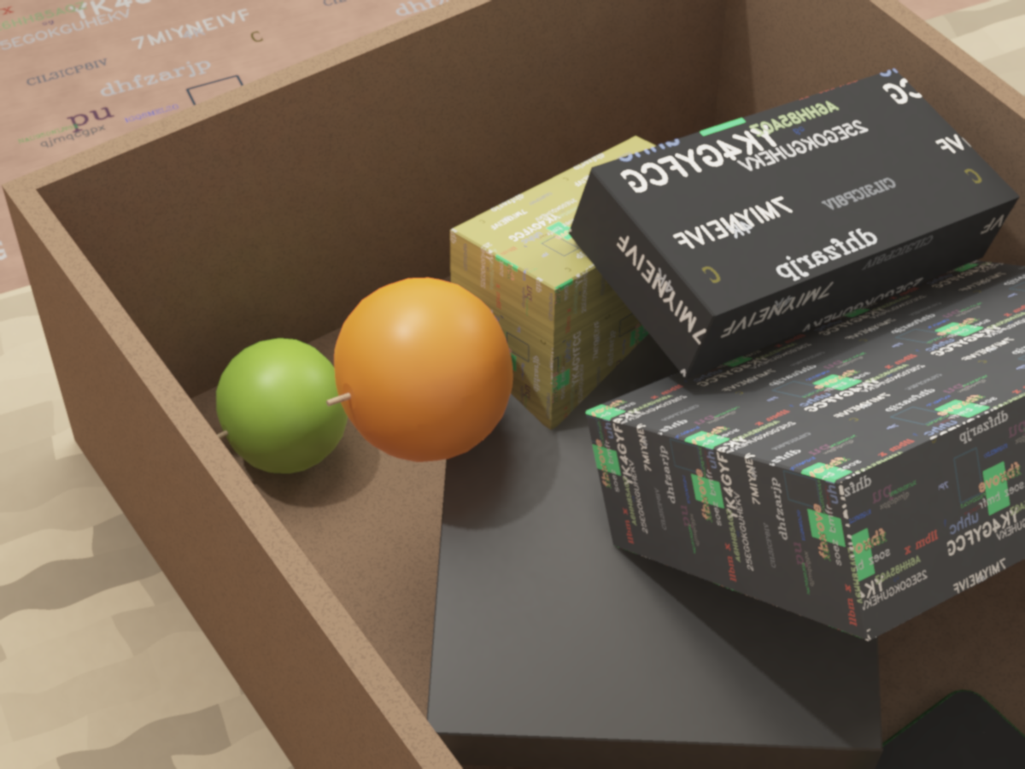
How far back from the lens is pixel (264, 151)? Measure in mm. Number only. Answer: 854
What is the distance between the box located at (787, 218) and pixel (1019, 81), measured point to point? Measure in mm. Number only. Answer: 393
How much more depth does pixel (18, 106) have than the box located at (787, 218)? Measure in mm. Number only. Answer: 1475
